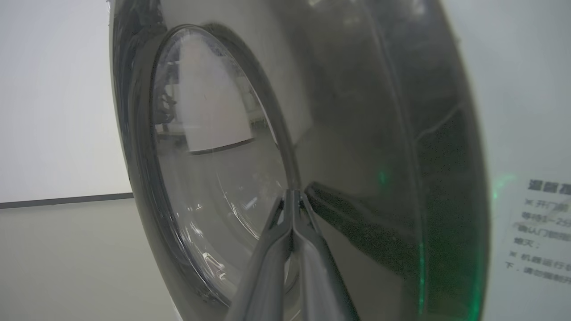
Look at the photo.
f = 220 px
The point at (84,17) to the point at (525,61), how far?
A) 61.9 inches
B) 29.9 inches
A
Would you say the point at (511,219) lies more than 5 inches from where the camera is?
A) No
B) Yes
A
How far away does the point at (480,39) sit from the point where this was shot?
A) 15.4 inches
B) 5.4 inches
C) 9.1 inches
D) 3.2 inches
D
Range to the point at (522,223)?
A) 3.2 inches
B) 1.5 inches
A
distance camera the point at (84,17)
A) 9.2 inches
B) 15.1 inches
C) 24.5 inches
D) 40.0 inches
D
Measure how much further back the point at (45,60) is relative to the point at (471,54).
A) 20.9 inches
B) 35.1 inches
B
What's the z-distance of the point at (525,61) from the camera?
A) 2.9 inches
B) 1.5 inches
A
